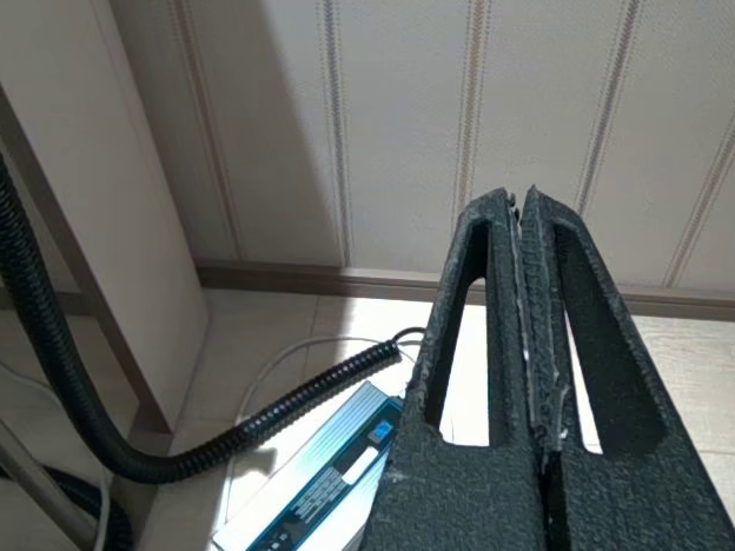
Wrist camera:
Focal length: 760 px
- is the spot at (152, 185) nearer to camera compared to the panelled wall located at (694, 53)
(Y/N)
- N
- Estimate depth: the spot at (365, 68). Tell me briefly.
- Estimated at 727 mm.
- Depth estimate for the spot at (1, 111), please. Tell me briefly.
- 531 mm from the camera.
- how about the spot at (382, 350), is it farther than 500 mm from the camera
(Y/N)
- Y
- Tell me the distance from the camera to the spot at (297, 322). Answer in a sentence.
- I'd estimate 955 mm.
